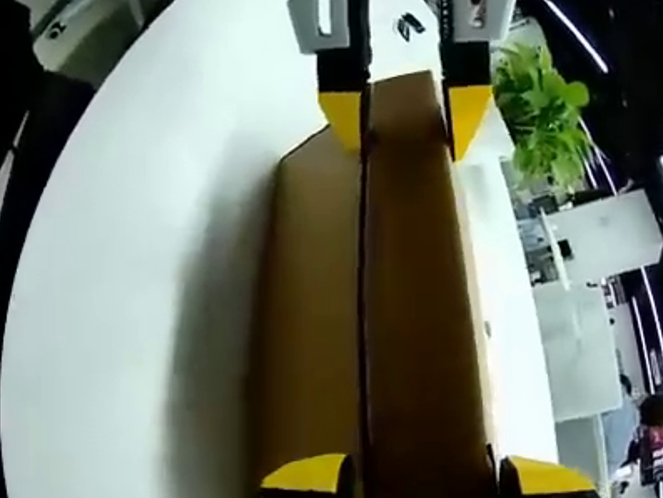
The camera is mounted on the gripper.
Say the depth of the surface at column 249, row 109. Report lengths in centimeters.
Estimated at 28.2 cm.

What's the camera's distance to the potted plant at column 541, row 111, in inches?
24.1 in from the camera.

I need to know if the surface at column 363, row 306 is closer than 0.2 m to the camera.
yes

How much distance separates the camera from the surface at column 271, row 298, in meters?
Close to 0.217 m.

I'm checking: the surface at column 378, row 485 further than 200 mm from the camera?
no

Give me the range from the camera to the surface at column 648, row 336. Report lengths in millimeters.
3564 mm, roughly.

